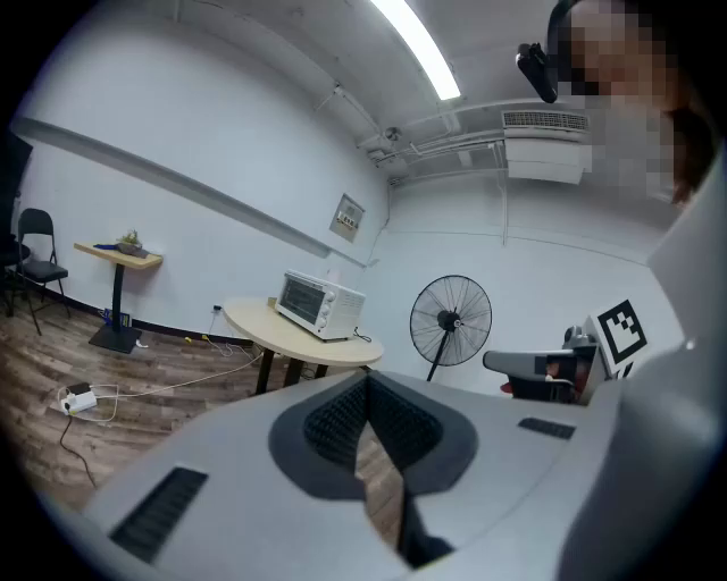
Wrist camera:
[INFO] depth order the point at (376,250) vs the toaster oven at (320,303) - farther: The point at (376,250).
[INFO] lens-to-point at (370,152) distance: 2.1 m.
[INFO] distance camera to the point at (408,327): 2.0 m.
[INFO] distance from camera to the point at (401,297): 2.2 m.
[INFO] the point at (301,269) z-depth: 2.0 m.
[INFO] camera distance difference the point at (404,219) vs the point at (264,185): 1.1 m.
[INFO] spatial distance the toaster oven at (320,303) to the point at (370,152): 2.5 m.
